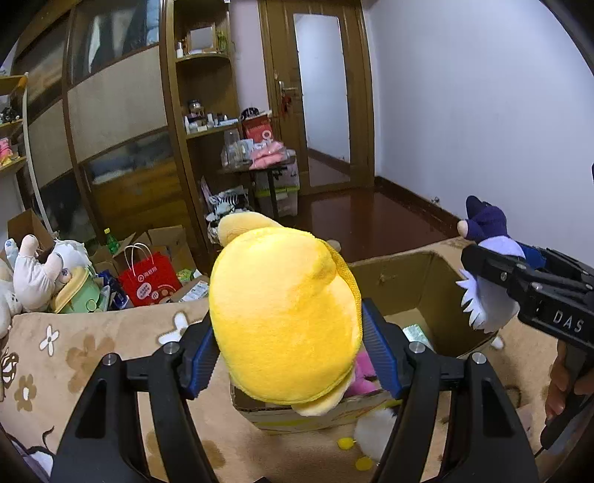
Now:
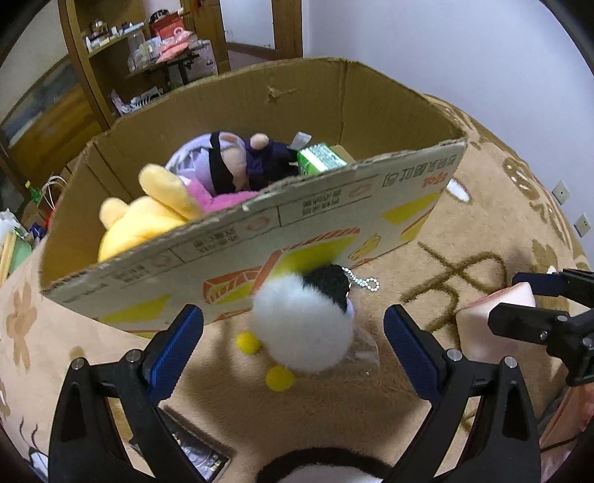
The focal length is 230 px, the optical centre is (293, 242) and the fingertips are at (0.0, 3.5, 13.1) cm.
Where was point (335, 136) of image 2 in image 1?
[414, 303]
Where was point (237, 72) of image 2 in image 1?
[362, 262]
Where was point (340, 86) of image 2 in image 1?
[426, 271]
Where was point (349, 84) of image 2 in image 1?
[432, 270]
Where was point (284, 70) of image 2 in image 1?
[392, 263]
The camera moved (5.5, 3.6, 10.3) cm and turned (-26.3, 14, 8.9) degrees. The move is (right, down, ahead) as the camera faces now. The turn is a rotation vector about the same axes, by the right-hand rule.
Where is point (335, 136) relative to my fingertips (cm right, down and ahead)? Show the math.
Same point in image 1: (414, 303)
Lens distortion: too large to triangulate
Depth by eye ≈ 23.1 cm
Right of the camera ≈ 4.5 cm
Down from the camera ≈ -11.6 cm
From the fingertips = (right, down, depth) − fingertips = (4.5, -11.6, 23.1) − (0.0, 3.5, 13.1) = (4.5, -15.1, 10.0) cm
If I closed now, would that point be between the fingertips? no
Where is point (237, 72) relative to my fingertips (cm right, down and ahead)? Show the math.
Same point in image 1: (362, 262)
Lens distortion: too large to triangulate
Depth by eye ≈ 14.2 cm
Right of the camera ≈ -4.5 cm
Down from the camera ≈ -13.6 cm
From the fingertips = (right, down, depth) − fingertips = (-4.5, -13.6, 14.2) − (0.0, 3.5, 13.1) = (-4.5, -17.1, 1.1) cm
If I closed now, would that point be between the fingertips? no
